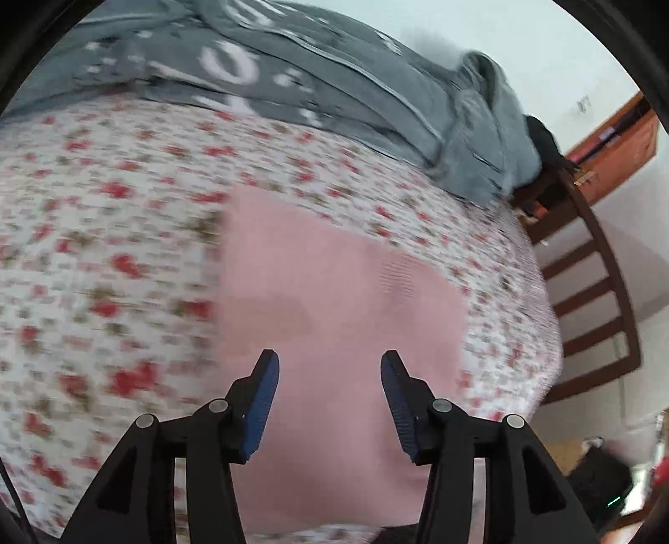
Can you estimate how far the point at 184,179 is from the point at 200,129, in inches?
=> 4.5 in
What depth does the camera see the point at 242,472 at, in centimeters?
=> 13.3 cm
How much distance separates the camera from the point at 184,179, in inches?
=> 9.7 in
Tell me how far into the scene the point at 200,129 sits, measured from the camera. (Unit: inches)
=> 11.7 in
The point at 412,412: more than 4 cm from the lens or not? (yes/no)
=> Yes
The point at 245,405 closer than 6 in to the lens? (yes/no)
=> Yes
